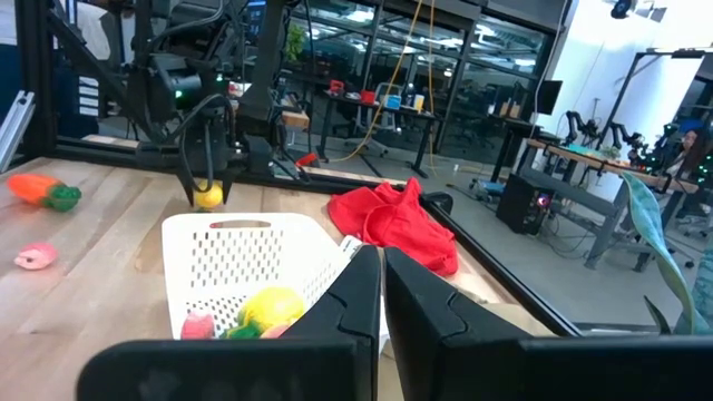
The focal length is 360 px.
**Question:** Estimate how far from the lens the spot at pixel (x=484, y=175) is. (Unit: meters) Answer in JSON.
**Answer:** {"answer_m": 4.91}

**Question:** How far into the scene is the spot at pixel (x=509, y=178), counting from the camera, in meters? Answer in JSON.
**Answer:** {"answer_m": 3.66}

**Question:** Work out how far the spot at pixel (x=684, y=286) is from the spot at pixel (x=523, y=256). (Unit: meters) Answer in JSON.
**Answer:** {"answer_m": 3.14}

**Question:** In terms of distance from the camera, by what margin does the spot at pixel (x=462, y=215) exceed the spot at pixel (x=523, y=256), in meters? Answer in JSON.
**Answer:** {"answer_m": 0.70}

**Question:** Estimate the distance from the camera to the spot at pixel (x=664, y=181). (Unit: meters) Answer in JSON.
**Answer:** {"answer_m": 2.93}

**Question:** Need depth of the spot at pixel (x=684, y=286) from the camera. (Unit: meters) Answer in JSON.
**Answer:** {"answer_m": 0.20}

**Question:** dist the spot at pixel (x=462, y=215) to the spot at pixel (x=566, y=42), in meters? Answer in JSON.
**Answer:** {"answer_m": 2.53}

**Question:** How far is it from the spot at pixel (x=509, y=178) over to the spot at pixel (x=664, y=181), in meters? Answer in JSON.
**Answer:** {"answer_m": 1.21}

